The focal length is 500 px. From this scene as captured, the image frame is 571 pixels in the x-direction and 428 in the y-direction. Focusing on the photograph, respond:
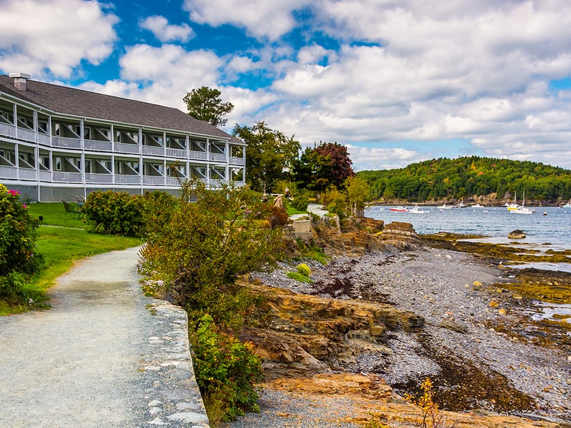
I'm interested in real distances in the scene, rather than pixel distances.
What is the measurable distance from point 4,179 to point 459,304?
2872cm

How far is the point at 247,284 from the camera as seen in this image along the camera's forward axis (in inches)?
641

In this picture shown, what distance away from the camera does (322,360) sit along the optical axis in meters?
12.3

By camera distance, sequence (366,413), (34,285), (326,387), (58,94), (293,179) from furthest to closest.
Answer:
(293,179), (58,94), (34,285), (326,387), (366,413)

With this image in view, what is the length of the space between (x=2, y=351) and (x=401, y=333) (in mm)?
11923

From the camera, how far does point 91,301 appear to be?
35.8ft

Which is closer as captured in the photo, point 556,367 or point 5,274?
point 5,274

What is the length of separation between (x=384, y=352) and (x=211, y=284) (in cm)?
608

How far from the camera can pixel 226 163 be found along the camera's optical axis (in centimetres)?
5472

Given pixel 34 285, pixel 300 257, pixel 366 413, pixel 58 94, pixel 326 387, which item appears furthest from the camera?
pixel 58 94

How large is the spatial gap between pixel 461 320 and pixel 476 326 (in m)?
0.82

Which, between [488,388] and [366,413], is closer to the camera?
[366,413]

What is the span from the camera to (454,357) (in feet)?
47.0

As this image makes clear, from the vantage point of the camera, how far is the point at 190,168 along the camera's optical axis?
53288 millimetres

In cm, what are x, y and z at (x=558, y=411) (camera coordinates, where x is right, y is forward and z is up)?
(621, 1120, -450)

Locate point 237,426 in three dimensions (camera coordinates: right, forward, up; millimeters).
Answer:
(-610, 6475, -2726)

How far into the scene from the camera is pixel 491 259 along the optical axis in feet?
134

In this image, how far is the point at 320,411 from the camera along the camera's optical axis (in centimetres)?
769

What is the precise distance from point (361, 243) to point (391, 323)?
20601 millimetres

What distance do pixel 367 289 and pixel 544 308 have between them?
8.22 meters

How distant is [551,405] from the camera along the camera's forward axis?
37.9ft

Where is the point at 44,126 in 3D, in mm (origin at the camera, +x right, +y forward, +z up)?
(-19429, 41268, 7098)

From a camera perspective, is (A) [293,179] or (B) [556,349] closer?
(B) [556,349]
